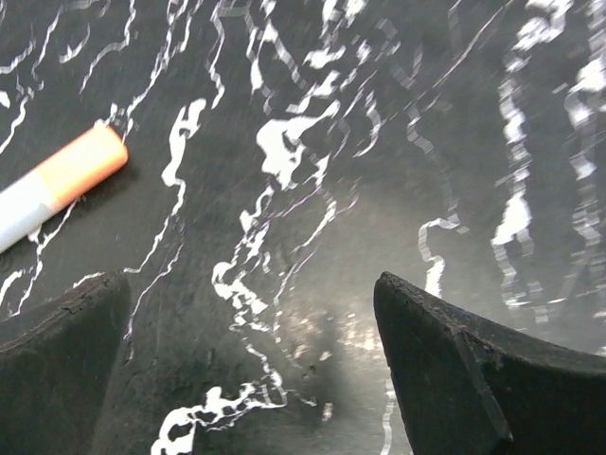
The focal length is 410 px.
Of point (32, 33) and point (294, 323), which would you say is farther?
point (32, 33)

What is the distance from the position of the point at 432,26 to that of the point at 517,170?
101 millimetres

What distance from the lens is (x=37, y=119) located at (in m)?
0.208

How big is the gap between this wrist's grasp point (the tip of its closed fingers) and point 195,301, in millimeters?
54

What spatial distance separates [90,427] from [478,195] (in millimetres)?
203

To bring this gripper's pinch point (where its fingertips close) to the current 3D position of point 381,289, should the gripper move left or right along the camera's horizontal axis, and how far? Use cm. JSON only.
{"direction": "right", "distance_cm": 4.6}

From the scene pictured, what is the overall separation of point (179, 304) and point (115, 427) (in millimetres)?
59

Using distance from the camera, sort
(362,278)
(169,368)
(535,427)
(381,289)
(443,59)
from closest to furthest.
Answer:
(535,427) < (381,289) < (169,368) < (362,278) < (443,59)

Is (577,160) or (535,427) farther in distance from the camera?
(577,160)

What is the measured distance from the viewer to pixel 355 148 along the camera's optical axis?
0.224m

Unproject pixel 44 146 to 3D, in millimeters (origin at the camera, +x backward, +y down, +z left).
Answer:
(-203, -43, 138)

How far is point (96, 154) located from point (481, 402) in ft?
0.608

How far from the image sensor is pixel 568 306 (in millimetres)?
210

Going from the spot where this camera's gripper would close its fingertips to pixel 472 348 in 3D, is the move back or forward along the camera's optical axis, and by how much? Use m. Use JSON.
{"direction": "back", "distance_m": 0.061}

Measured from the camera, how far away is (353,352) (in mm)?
191

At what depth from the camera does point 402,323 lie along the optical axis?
0.125 meters

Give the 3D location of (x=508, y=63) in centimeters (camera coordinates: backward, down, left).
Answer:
(-25.4, -9.6, -12.0)

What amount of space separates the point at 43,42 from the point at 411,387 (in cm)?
26.0

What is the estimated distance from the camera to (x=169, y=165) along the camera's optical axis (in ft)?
0.685

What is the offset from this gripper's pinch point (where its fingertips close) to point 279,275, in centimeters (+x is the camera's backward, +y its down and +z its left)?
(-5.0, 0.4, -0.8)

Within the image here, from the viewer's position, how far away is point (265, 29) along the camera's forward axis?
0.796ft

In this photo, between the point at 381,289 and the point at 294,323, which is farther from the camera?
the point at 294,323

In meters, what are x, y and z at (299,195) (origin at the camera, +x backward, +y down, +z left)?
(-0.212, -0.016, 0.002)

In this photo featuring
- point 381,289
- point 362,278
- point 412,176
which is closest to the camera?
point 381,289

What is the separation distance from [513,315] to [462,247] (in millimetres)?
39

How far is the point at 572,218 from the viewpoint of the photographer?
22.5 centimetres

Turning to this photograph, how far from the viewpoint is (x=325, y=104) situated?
0.757ft
